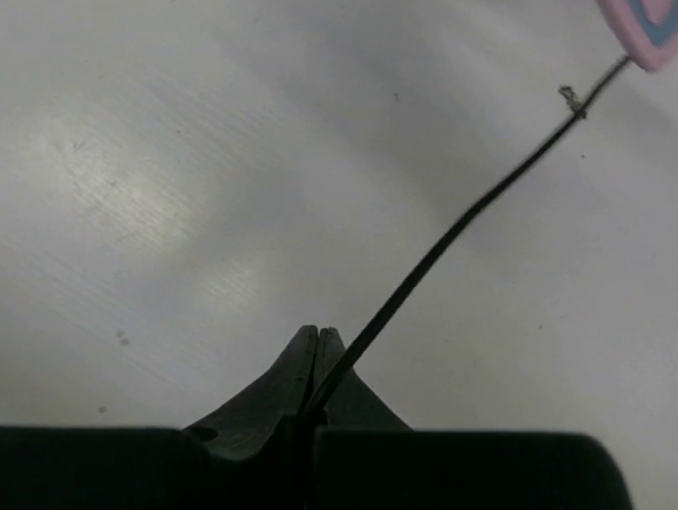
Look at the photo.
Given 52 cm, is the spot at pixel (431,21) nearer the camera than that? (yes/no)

Yes

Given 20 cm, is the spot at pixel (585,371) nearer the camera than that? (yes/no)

No

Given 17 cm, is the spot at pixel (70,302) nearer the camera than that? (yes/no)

No

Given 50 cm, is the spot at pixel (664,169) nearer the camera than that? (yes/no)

Yes

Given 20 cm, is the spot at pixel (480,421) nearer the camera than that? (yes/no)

No

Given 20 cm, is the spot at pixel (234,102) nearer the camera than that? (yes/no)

No

